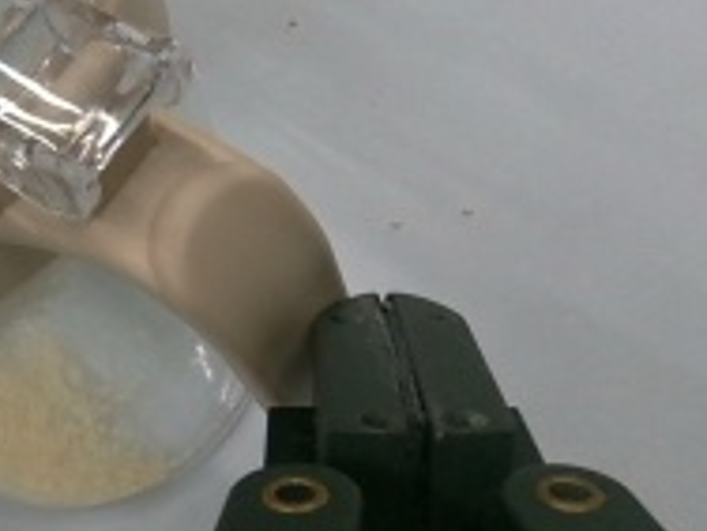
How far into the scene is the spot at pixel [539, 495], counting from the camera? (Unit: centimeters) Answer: 7.1 centimeters.
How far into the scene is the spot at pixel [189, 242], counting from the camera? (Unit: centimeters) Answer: 7.3 centimeters.
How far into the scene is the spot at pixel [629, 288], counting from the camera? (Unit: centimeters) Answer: 16.5 centimeters.
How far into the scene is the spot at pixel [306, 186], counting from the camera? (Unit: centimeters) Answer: 19.0 centimeters.
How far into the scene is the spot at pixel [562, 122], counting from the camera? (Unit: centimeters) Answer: 18.8 centimeters.
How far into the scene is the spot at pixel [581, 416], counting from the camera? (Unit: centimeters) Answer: 15.3 centimeters.
